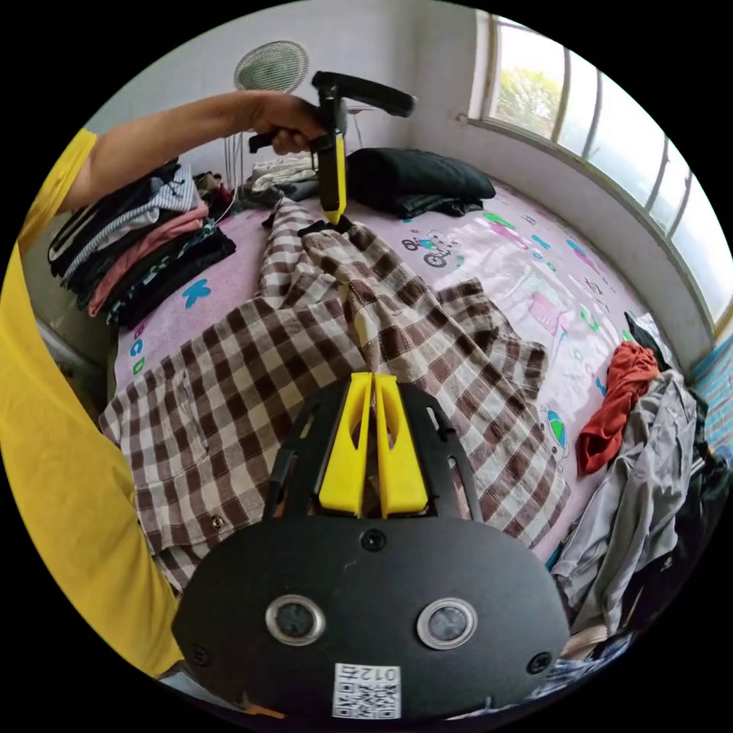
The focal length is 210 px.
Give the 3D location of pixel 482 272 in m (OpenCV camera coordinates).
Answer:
(0.278, -0.240, 0.436)

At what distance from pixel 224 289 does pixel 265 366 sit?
261 millimetres

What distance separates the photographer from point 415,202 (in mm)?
504

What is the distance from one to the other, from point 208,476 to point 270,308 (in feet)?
0.920

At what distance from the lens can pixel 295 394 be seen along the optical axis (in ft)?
0.906

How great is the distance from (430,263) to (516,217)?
74.1 cm

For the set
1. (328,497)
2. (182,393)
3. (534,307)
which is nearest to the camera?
(328,497)

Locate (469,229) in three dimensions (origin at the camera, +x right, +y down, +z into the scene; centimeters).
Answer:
(32.3, -44.9, 53.6)

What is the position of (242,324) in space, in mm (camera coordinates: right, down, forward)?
(-207, -79, 315)

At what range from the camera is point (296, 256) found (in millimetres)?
395

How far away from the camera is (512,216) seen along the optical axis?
0.662 metres

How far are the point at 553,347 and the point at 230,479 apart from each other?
0.615 metres

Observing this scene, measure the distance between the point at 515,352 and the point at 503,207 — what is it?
95.6 cm

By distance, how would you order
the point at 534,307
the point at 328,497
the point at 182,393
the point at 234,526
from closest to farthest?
1. the point at 328,497
2. the point at 234,526
3. the point at 182,393
4. the point at 534,307

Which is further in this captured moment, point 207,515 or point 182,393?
point 182,393

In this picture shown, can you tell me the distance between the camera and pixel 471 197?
23.09 inches

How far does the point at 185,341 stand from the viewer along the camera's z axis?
33.0 cm

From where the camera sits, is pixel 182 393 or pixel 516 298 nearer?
pixel 182 393

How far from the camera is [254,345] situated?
1.013ft

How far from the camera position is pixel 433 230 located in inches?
20.05

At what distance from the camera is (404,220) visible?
1.737 feet

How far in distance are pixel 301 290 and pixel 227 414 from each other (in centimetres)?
23.6

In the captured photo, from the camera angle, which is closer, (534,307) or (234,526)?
(234,526)
